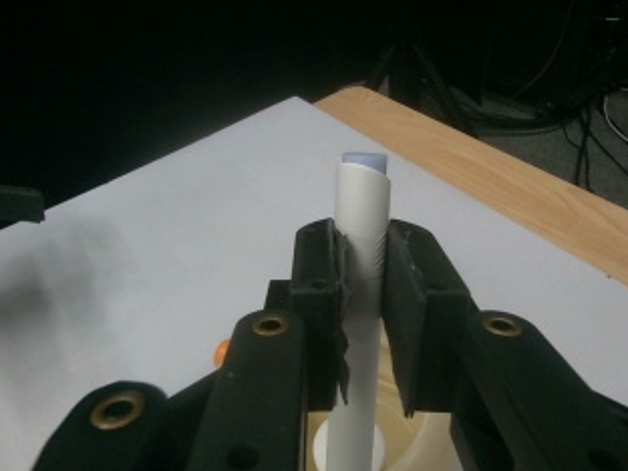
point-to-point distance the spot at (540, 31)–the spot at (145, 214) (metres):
1.322
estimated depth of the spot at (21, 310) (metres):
0.356
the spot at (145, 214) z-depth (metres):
0.424
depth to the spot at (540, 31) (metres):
1.273
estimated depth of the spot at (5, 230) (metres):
0.437
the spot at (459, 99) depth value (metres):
1.536
